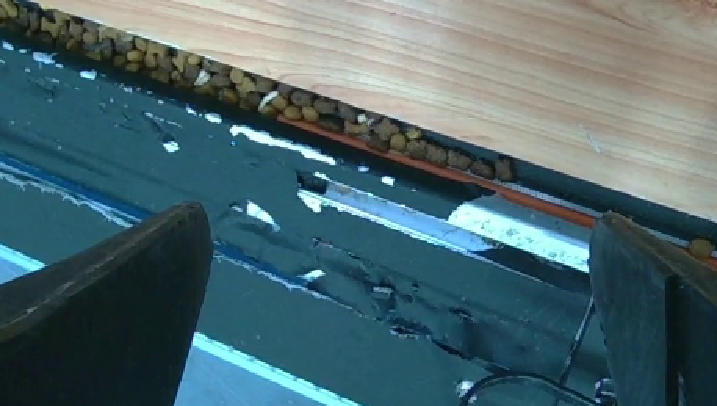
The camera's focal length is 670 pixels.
Input: What depth would a depth sensor at the camera report for point <343, 174>? Round it.
Output: It's about 24 cm away.
Input: Say the depth of point <620, 209>. Round it.
Output: Depth: 20 cm.
Input: What's the distance from my viewpoint to point <121, 243>? Round it.
Output: I'd estimate 12 cm.
Input: Is point <270, 339> nearer the camera than point <445, 325> is?
Output: No
Input: Compared with point <147, 381>, is point <163, 63> closer to the camera?
Output: No
Input: Give the 3D distance separating point <163, 63> and point <121, 243>. Round it.
Output: ~17 cm
Input: In three-dimensional space, how far apart are point <270, 339> and point <147, 381>? Round it.
Output: Straight line: 18 cm.
